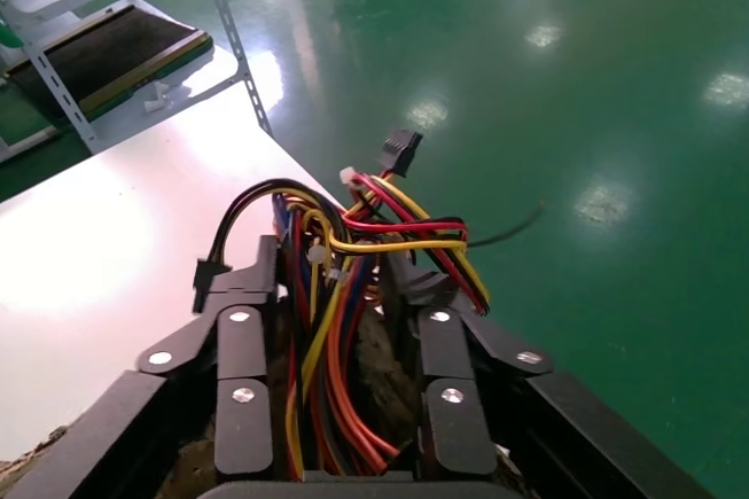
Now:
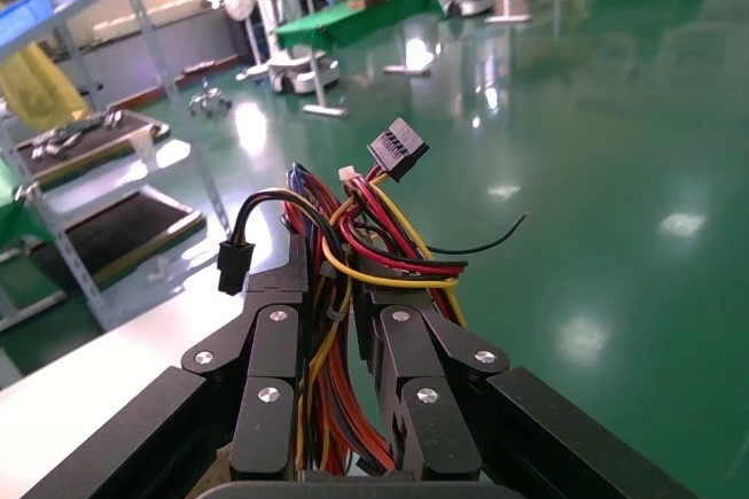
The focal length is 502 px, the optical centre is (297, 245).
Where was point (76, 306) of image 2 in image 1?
[71, 143]
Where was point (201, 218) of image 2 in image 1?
[207, 36]
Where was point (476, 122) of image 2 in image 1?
out of view
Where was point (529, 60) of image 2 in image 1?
out of view
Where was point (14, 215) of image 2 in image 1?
out of view
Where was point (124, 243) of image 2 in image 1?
[116, 65]
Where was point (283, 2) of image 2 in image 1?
out of view
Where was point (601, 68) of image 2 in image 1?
out of view
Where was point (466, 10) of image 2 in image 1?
out of view
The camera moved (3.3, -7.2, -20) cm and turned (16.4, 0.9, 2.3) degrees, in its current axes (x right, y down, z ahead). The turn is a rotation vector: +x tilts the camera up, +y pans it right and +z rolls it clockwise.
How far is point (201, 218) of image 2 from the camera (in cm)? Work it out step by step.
Match in image 1: (207, 36)
Lens distortion: small
Without the rotation = (207, 36) rotated by (-16.4, -0.9, -2.3) degrees = (200, 194)
Disparity in y = 194 - 218 = -24 px
Pixels from centre = 194 - 245 = -51 px
Depth = (focal length * move down - pixels from centre * move ahead) / disparity = (502 * (-7.2) - (-51) * (-20)) / (-24) = (-3614.4 - 1020) / (-24) = -4634.4 / (-24) = 193.1 cm
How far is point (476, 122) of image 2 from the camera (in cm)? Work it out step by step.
Match in image 1: out of view, so can't triangulate
Depth ~ 315.2 cm
